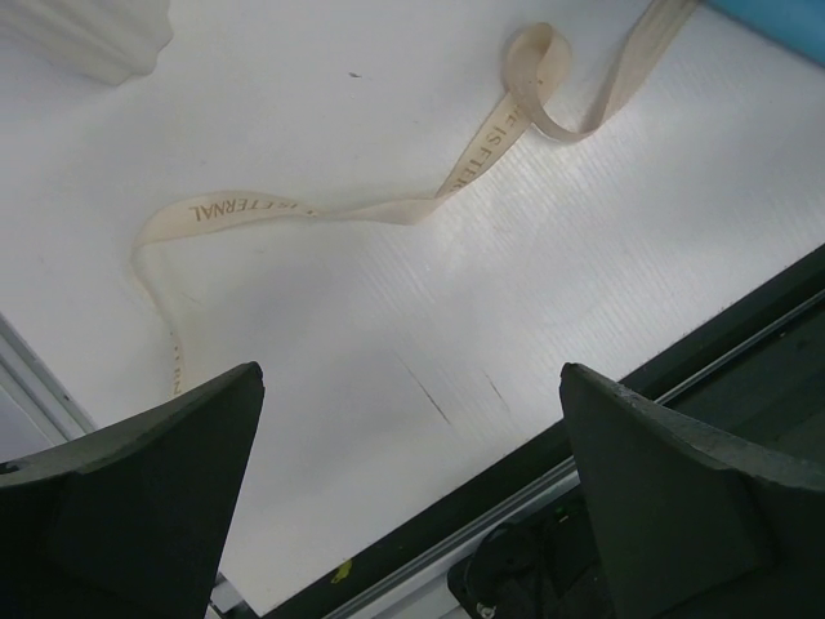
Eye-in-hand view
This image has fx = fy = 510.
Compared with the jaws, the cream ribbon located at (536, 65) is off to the right.
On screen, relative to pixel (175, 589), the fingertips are higher.
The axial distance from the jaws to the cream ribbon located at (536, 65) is 24.3 cm.
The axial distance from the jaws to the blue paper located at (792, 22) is 25.4 cm.
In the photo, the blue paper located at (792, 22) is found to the right of the gripper.
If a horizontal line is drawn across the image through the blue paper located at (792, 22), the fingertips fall below it.
